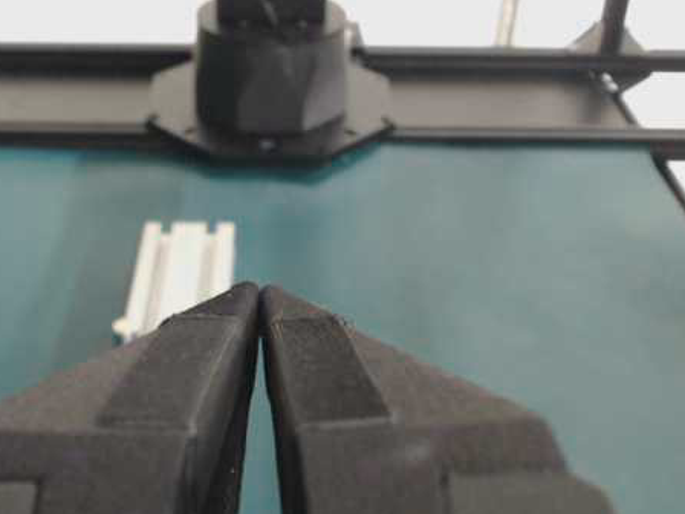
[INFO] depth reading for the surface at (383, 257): 70.1 centimeters.
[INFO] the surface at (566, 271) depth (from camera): 69.6 centimeters.
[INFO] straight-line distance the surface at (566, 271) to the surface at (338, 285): 16.3 centimeters.
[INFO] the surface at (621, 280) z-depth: 69.0 centimeters.
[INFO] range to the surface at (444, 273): 68.7 centimeters.
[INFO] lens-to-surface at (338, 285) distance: 66.9 centimeters.
